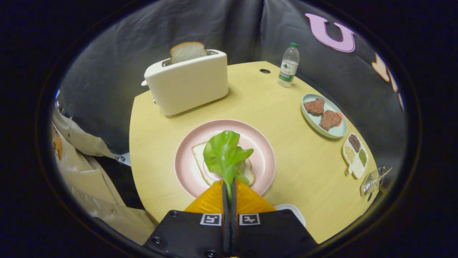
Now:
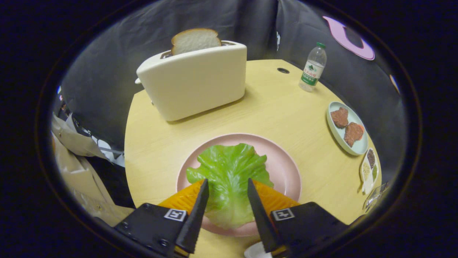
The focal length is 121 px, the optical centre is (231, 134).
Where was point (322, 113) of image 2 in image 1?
[297, 104]
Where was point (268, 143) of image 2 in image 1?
[246, 126]
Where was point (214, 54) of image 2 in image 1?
[202, 62]
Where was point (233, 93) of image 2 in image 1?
[219, 91]
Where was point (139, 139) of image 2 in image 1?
[143, 133]
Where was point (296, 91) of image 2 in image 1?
[274, 87]
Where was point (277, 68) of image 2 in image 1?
[259, 69]
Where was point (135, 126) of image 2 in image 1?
[138, 123]
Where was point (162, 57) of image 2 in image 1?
[162, 64]
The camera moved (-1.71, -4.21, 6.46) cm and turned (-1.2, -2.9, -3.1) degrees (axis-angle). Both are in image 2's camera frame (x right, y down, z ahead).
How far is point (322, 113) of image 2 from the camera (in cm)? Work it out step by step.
Match in image 1: (297, 104)
Lens distortion: too large to triangulate
Depth by eye ≈ 28.7 cm
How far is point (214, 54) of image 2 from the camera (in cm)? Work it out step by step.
Match in image 1: (202, 62)
Lens distortion: too large to triangulate
Depth by eye ≈ 15.8 cm
